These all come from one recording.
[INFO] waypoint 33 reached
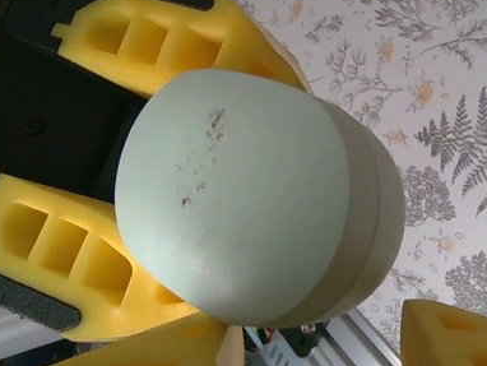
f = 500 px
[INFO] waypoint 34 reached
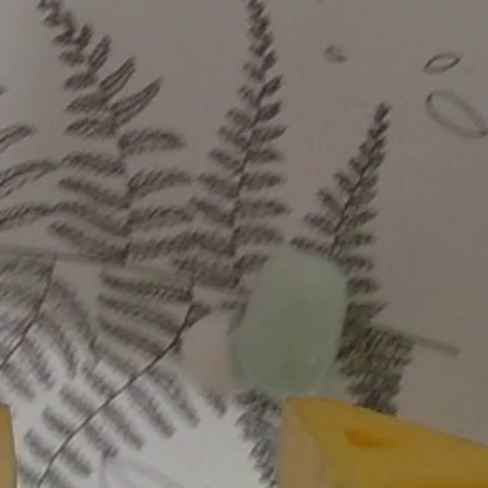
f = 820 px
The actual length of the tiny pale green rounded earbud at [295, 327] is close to 0.9 inches.
